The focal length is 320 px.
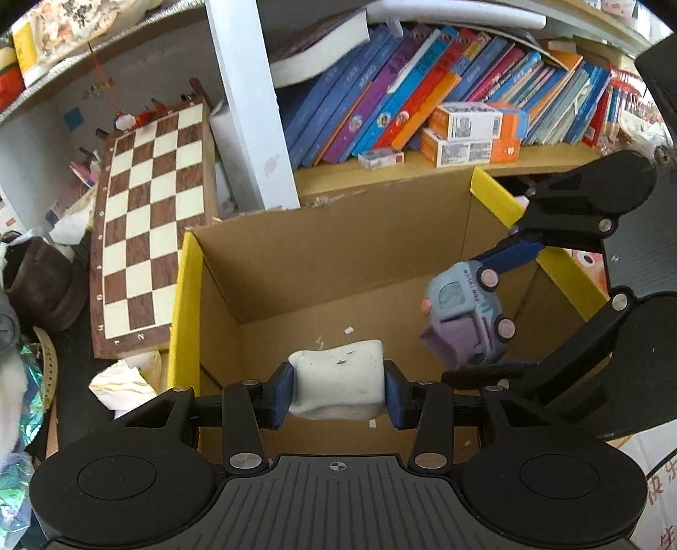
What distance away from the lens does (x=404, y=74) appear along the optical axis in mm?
324

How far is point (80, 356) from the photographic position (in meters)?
0.23

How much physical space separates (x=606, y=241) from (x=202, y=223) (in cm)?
29.1

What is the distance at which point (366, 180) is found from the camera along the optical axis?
1.222 ft

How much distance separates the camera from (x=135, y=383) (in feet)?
0.71

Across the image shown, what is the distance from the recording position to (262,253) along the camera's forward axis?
0.24 m

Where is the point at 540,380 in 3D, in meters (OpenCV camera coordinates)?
(0.079, 0.034, 0.102)

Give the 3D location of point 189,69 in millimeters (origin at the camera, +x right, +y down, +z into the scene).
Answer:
(-259, -386, 400)

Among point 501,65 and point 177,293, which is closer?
point 177,293

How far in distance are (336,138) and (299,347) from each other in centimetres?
27.1

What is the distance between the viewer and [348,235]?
247 mm

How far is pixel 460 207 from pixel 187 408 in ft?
0.82

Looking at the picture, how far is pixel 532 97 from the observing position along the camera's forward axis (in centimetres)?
35.7

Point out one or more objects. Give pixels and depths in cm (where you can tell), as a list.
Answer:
- truck (465, 321): 15.4 cm
- open cardboard box (321, 250): 25.0 cm
- brown shoe (38, 288)
- white squishy block (337, 383): 13.0 cm
- chessboard (148, 220): 26.3 cm

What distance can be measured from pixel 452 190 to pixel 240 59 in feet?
0.72

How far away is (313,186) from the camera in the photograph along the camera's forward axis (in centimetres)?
37.3

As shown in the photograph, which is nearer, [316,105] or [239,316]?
[239,316]

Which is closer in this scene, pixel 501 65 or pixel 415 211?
pixel 415 211
